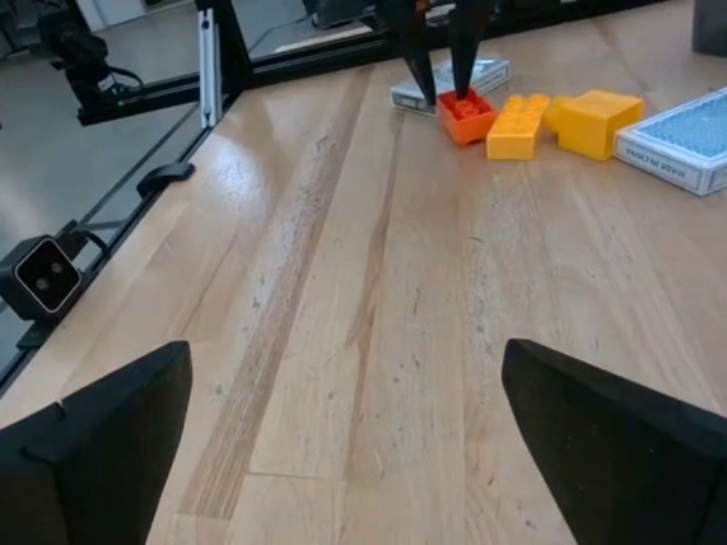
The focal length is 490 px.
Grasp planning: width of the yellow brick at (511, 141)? roughly 3.2 centimetres
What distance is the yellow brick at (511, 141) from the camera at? roughly 34.5 centimetres
